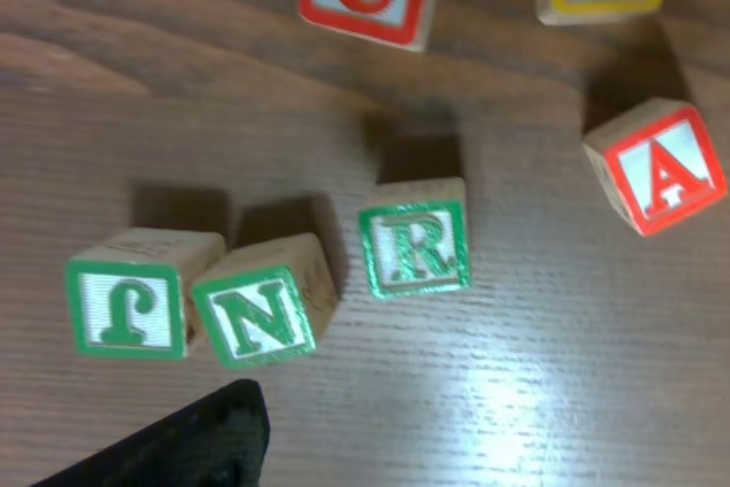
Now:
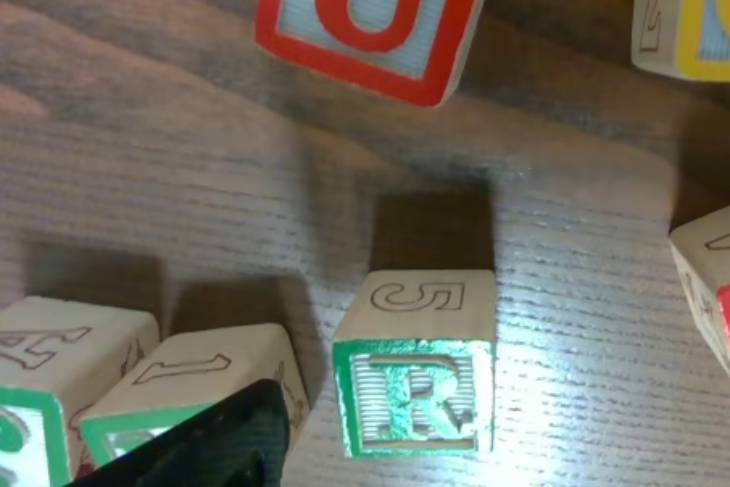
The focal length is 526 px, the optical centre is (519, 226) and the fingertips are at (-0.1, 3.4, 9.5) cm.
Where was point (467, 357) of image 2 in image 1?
[448, 215]
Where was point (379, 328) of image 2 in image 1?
[387, 200]
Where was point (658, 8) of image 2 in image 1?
out of view
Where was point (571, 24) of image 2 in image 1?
out of view
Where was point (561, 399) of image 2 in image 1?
[520, 263]
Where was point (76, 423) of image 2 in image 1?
[187, 291]
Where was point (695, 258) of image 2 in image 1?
[593, 141]
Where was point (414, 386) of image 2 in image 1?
[413, 240]
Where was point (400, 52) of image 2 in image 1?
[385, 12]
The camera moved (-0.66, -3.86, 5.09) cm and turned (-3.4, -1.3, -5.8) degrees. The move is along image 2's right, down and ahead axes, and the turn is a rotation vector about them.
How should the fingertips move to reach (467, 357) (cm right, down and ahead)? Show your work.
In image 1: (448, 215)
Lens distortion: small
With the camera's turn undone = (448, 215) rotated by (3.4, 1.3, 5.8) degrees = (463, 177)
Disparity in y = 177 - 357 = -180 px
Pixels from centre = 177 - 226 = -49 px
Depth = (focal length · move down - pixels from centre · move ahead) / disparity = (526 · (-3.86) - (-49) · 5.09) / (-180) = (-2030.36 - (-249.41)) / (-180) = -1780.95 / (-180) = 9.9 cm
Right of the camera = (x - centre x) · depth / focal length = (467 - 519) · 9.9 / 526 = -1.0 cm
Down from the camera = (y - centre y) · depth / focal length = (357 - 226) · 9.9 / 526 = 2.5 cm
Offset = (right, down, depth) - fingertips = (-1.0, 2.5, 9.9) - (-0.1, 3.4, 9.5) = (-0.9, -0.9, 0.4) cm
Between the fingers? maybe
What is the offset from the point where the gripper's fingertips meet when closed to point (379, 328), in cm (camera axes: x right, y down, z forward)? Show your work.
In image 1: (387, 200)
Lens distortion: small
With the camera's turn undone = (387, 200) rotated by (3.4, 1.3, 5.8) degrees = (404, 156)
Disparity in y = 156 - 328 = -172 px
Pixels from centre = 156 - 226 = -70 px
Depth = (focal length · move down - pixels from centre · move ahead) / disparity = (526 · (-3.86) - (-70) · 5.09) / (-172) = (-2030.36 - (-356.3)) / (-172) = -1674.06 / (-172) = 9.7 cm
Right of the camera = (x - centre x) · depth / focal length = (379 - 519) · 9.7 / 526 = -2.6 cm
Down from the camera = (y - centre y) · depth / focal length = (328 - 226) · 9.7 / 526 = 1.9 cm
Offset = (right, down, depth) - fingertips = (-2.6, 1.9, 9.7) - (-0.1, 3.4, 9.5) = (-2.5, -1.5, 0.2) cm
Between the fingers? maybe
